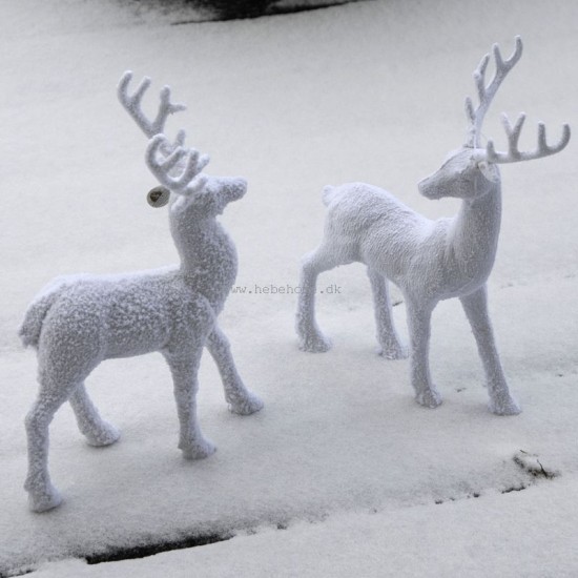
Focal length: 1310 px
Measure the width of the taller white deer figurine at (x=140, y=309) from the image.
Options: 0.111 metres | 0.025 metres | 0.052 metres | 0.012 metres
0.111 metres

Compute the depth of the taller white deer figurine at (x=140, y=309) in camera coordinates.
Options: 0.613 metres | 0.337 metres
0.613 metres

